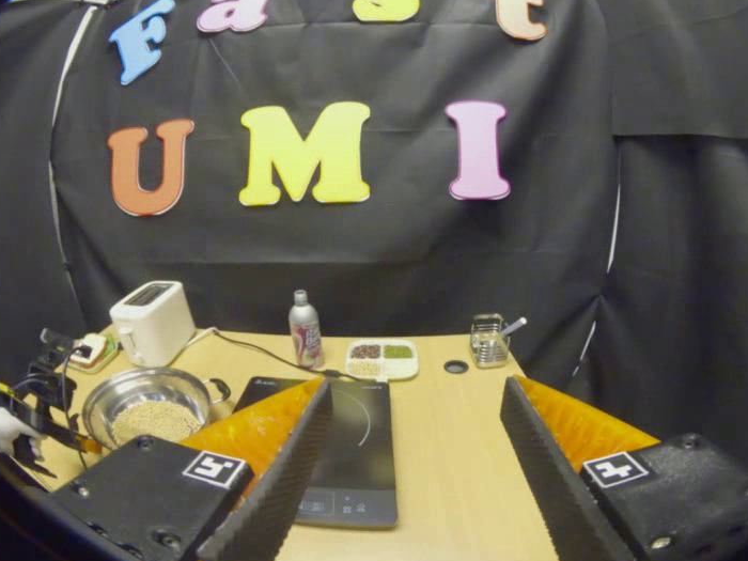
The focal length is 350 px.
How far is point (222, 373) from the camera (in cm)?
64.3
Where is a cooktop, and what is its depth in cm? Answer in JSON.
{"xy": [358, 457], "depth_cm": 40.2}
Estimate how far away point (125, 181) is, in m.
0.740
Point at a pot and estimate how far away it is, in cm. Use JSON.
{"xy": [150, 404], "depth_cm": 44.5}
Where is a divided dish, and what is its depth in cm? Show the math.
Location: (382, 357)
Edge pixels: (346, 360), (418, 360)
Size in the image = 418 - 346 = 72 px
Physical size ~ 16.0 cm
Depth = focal length * physical size / size in the image = 350 * 16.0 / 72 = 77.8 cm
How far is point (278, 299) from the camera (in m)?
0.880
